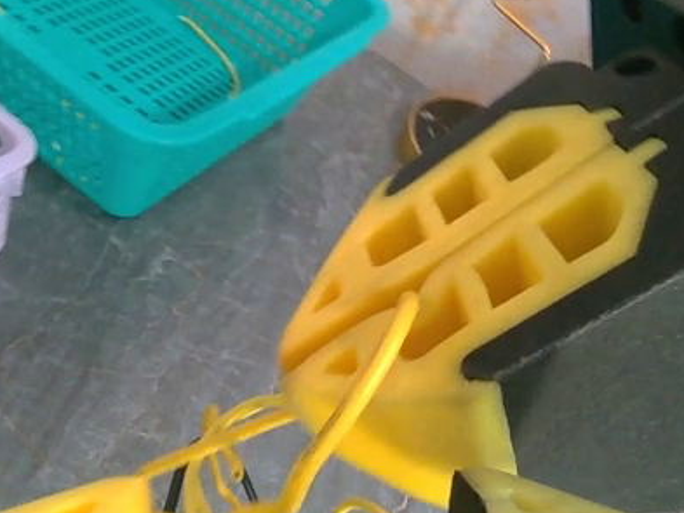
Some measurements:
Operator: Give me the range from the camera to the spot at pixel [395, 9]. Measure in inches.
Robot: ~27.2 inches.
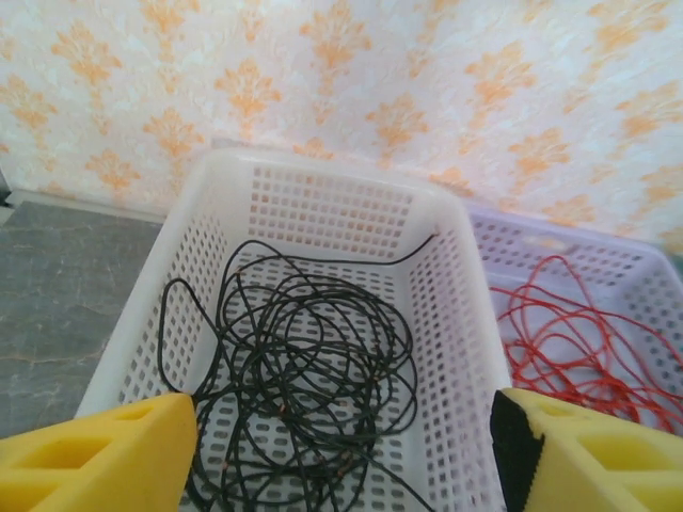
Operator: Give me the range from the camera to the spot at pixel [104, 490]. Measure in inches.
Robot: ~2.4 inches.
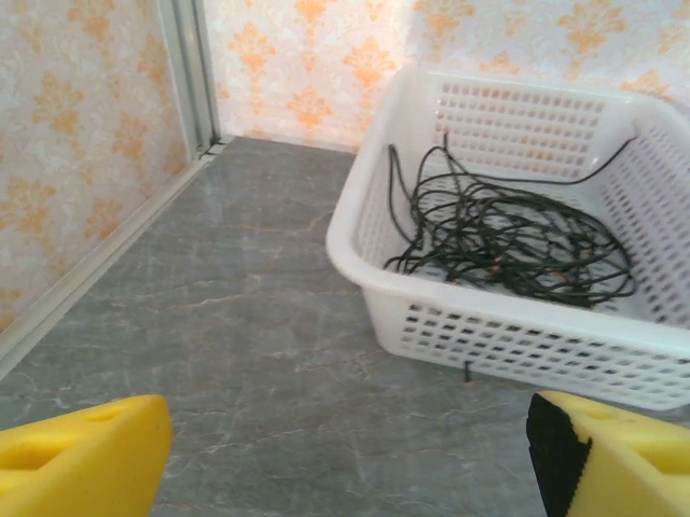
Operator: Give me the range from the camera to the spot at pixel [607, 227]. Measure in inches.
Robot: ~15.8 inches.
